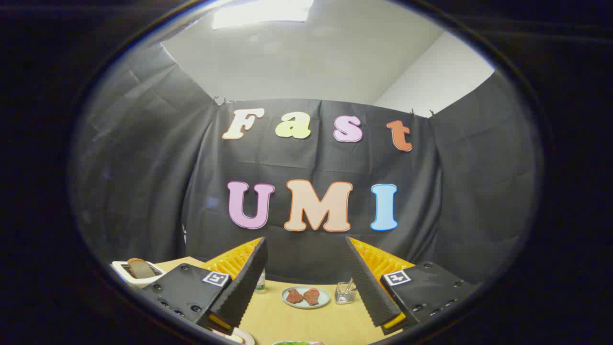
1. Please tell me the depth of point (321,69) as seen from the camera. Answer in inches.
I'd estimate 71.4 inches.
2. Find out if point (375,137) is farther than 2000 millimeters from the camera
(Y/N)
N.
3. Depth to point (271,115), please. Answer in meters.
Roughly 1.028 meters.
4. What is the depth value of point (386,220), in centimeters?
Roughly 79.1 centimeters from the viewpoint.
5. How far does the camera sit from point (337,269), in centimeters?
The depth is 72.0 centimeters.
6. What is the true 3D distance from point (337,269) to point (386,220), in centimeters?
I get 41.6 centimeters.
